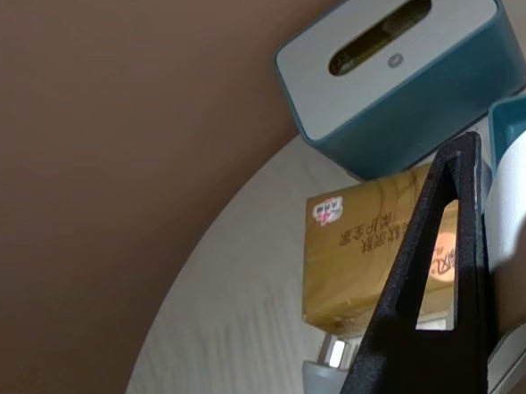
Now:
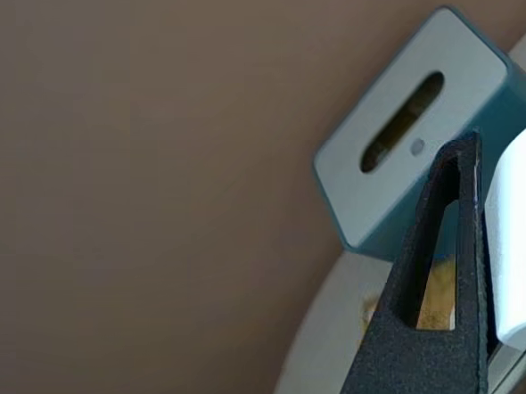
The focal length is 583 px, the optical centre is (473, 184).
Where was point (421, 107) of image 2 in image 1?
[403, 25]
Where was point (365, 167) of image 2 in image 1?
[334, 70]
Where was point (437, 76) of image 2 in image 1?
[423, 0]
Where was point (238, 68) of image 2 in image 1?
out of view
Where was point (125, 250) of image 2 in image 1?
[53, 99]
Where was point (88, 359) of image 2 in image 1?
out of view
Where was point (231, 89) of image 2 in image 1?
out of view
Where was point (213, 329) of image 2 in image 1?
[121, 206]
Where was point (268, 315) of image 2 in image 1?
[182, 203]
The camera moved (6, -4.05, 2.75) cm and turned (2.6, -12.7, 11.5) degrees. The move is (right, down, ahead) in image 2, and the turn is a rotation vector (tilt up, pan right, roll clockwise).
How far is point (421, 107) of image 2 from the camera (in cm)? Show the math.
In image 1: (403, 25)
Lens distortion: small
Corrected for the turn = (403, 25) rotated by (-2.6, 12.7, -11.5) degrees = (505, 58)
Parallax in x = 505 - 421 = 84 px
Pixels from centre = 505 - 473 = 32 px
Depth = (focal length * move right - pixels from centre * move ahead) / parallax = (583 * 6 - 32 * 2.75) / 84 = (3498 - 88) / 84 = 3410 / 84 = 40.6 cm
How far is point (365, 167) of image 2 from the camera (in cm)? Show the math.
In image 1: (334, 70)
Lens distortion: small
Corrected for the turn = (334, 70) rotated by (-2.6, 12.7, -11.5) degrees = (449, 116)
Parallax in x = 449 - 365 = 84 px
Pixels from centre = 449 - 473 = -24 px
Depth = (focal length * move right - pixels from centre * move ahead) / parallax = (583 * 6 - (-24) * 2.75) / 84 = (3498 - (-66)) / 84 = 3564 / 84 = 42.4 cm
